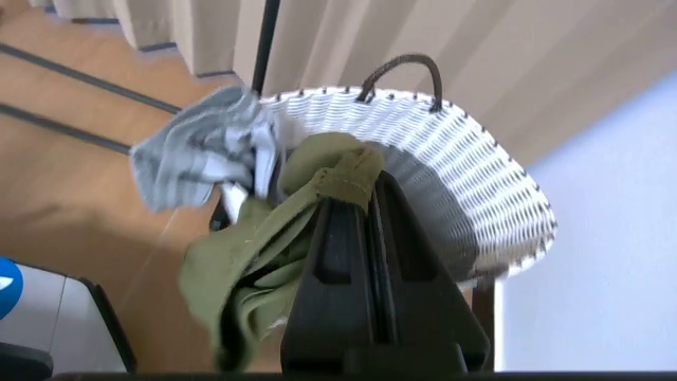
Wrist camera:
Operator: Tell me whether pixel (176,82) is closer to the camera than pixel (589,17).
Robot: nope
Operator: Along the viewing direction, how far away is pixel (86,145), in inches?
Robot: 30.2 inches
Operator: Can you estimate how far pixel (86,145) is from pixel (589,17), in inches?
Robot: 42.5 inches
